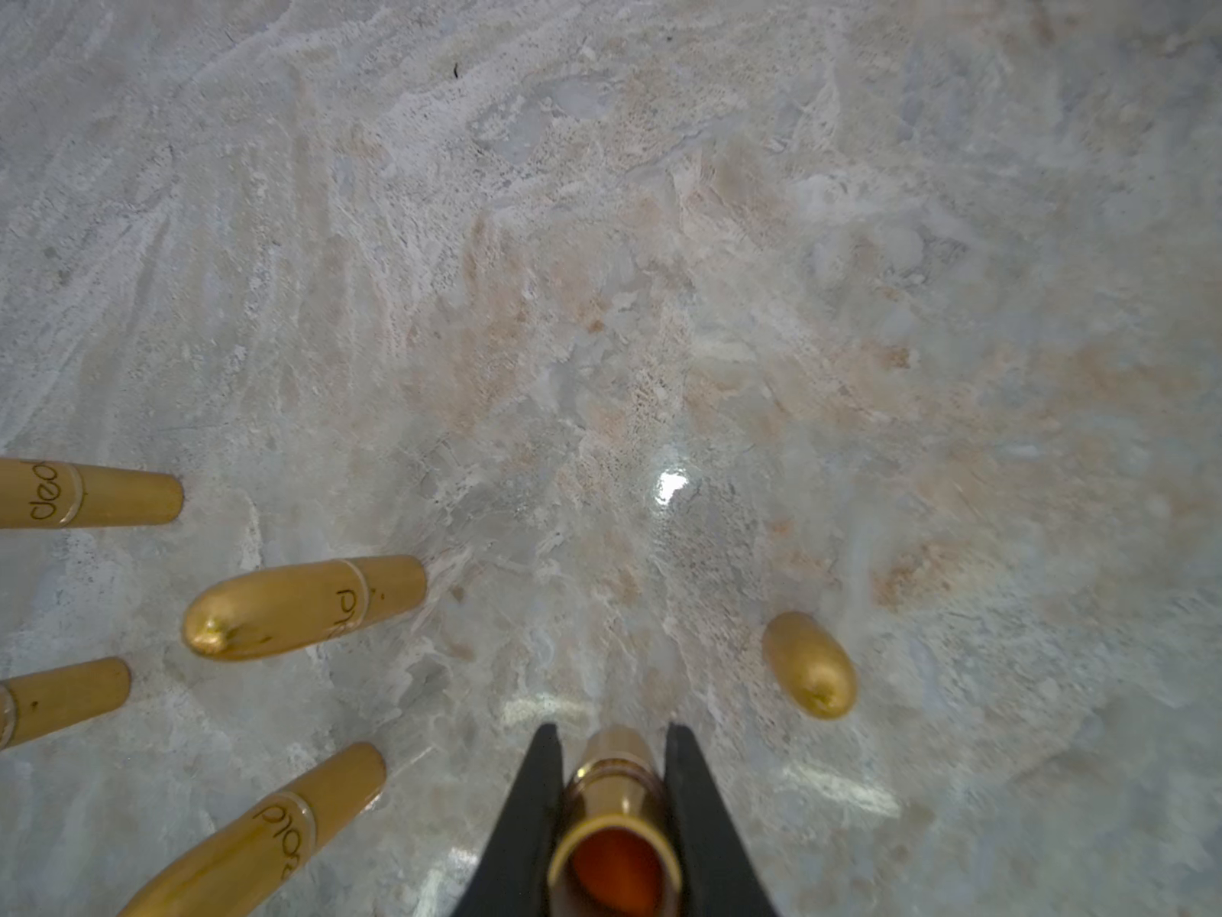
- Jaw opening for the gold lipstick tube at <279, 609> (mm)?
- The gold lipstick tube at <279, 609>: about 18 mm.
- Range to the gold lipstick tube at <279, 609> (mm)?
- It's 113 mm away.
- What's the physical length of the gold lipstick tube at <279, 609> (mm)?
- It comes to about 69 mm.
